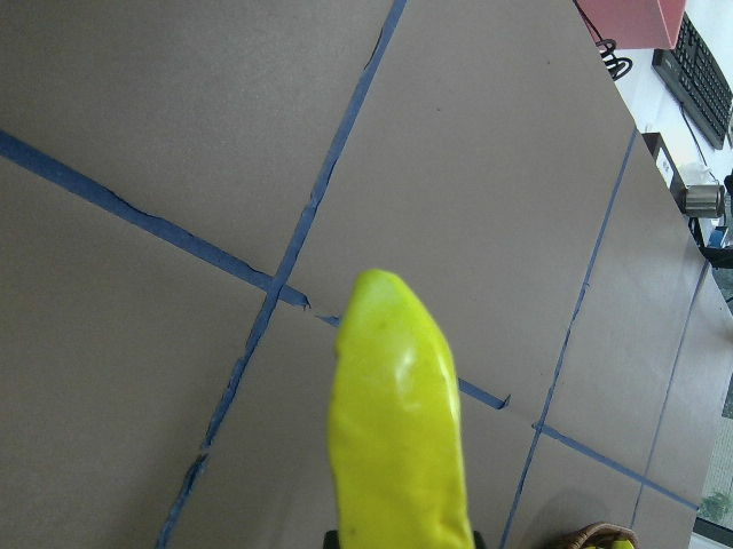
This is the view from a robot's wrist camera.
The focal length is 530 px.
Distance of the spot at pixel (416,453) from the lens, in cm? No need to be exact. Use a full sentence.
From the lens, the spot at pixel (416,453) is about 12 centimetres away.

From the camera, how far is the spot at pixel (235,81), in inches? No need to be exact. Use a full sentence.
The spot at pixel (235,81) is at a depth of 12 inches.

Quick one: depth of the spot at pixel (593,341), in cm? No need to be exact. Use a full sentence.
The spot at pixel (593,341) appears at a camera distance of 66 centimetres.

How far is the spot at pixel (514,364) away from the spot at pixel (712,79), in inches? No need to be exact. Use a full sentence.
The distance of the spot at pixel (514,364) from the spot at pixel (712,79) is about 39 inches.

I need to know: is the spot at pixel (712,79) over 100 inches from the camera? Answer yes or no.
No.

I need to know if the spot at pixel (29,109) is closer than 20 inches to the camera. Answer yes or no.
Yes.

